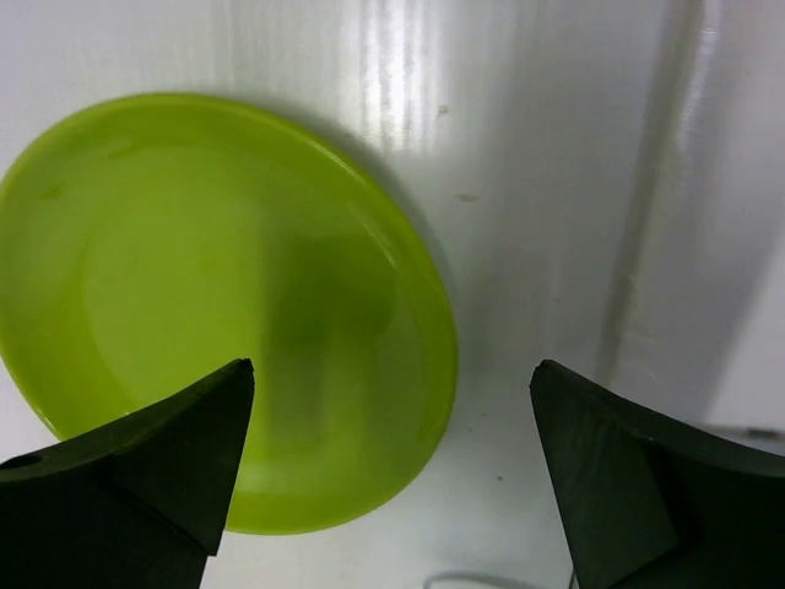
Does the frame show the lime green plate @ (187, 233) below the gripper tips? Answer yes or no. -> no
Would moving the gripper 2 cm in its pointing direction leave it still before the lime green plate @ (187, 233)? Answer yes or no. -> yes
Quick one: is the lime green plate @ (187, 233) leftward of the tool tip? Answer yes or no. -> yes
